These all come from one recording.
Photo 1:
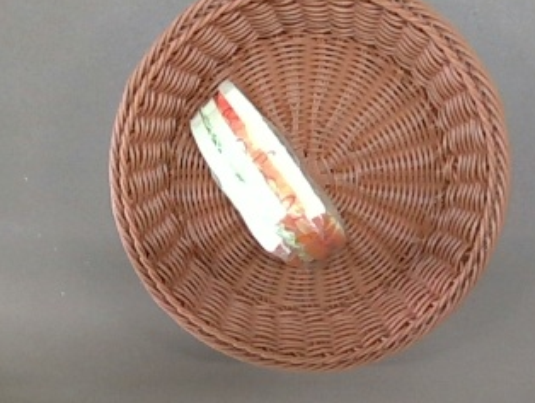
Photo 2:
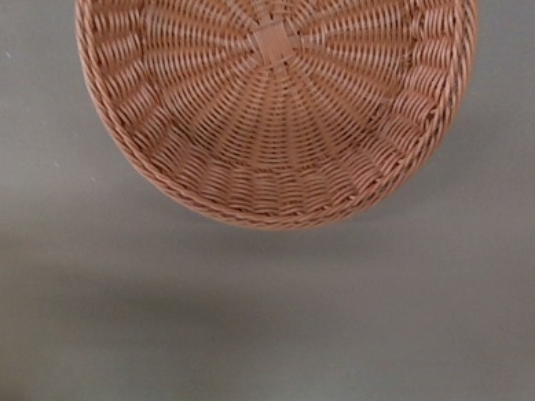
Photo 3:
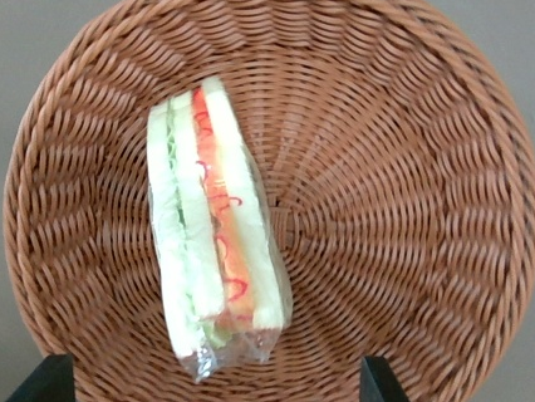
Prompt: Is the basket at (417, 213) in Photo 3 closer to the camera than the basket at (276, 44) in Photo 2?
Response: Yes

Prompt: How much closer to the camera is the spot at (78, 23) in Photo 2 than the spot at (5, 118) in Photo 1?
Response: 14.9 cm

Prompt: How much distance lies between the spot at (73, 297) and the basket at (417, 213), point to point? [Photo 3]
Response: 21.8 cm

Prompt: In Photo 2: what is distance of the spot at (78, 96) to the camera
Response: 48.1 cm

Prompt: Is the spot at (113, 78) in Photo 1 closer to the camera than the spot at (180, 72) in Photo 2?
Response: No

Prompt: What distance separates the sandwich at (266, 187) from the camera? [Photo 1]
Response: 43.8 cm

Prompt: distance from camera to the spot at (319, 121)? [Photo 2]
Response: 46.3 cm

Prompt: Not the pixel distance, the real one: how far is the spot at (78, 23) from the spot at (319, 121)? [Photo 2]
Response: 20.2 cm

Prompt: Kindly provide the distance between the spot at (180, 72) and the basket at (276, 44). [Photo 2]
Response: 8.2 cm

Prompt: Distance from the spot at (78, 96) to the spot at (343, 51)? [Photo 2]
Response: 23.3 cm

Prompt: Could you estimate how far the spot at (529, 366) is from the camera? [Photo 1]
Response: 55.2 cm

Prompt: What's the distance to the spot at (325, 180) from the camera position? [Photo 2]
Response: 45.8 cm

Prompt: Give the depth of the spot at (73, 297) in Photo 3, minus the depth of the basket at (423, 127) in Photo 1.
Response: -23.0 cm

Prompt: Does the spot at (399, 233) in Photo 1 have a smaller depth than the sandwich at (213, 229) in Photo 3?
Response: No

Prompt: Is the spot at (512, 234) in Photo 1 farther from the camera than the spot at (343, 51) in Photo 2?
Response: Yes

